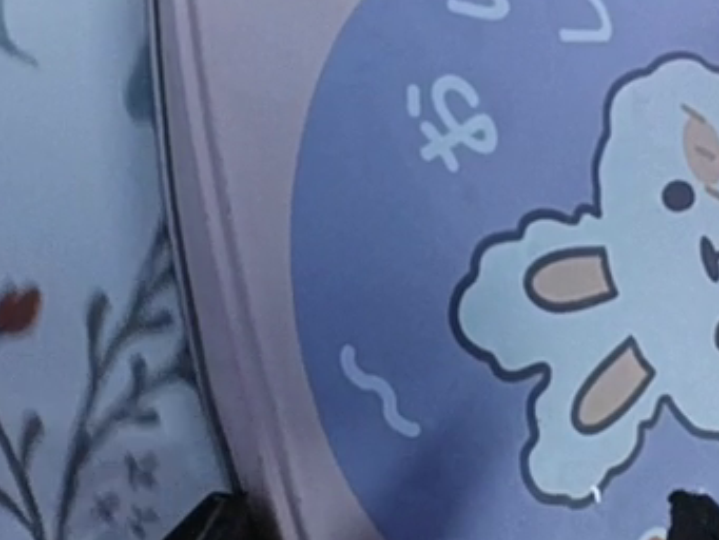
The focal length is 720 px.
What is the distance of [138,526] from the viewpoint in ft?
0.330

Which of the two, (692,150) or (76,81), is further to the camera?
(692,150)

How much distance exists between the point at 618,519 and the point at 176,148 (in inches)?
4.03

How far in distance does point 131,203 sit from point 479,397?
0.063 m

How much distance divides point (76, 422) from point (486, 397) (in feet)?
0.212

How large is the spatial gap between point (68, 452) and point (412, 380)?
0.177 ft

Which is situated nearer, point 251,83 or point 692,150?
point 251,83

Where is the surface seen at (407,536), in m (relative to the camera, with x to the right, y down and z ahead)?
(0.007, 0.042, 0.109)

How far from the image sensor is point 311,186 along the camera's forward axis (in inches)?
4.39

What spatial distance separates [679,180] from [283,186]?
0.084 meters

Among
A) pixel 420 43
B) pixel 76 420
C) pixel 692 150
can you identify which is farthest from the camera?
pixel 692 150

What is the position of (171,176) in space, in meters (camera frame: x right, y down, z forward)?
(-0.029, -0.014, 0.109)

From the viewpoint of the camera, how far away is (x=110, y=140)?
0.347ft

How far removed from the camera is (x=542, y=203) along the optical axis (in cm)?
12.6

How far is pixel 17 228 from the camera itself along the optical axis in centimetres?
9.9

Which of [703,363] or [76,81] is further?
[703,363]

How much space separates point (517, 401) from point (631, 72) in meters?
0.073

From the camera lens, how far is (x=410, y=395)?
0.112 m

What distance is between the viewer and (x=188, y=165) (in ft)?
0.349

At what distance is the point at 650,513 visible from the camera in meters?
0.128

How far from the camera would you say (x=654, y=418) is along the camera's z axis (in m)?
0.130

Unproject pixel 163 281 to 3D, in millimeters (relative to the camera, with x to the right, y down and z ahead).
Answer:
(-30, 2, 107)

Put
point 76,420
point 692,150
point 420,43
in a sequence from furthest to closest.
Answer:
1. point 692,150
2. point 420,43
3. point 76,420
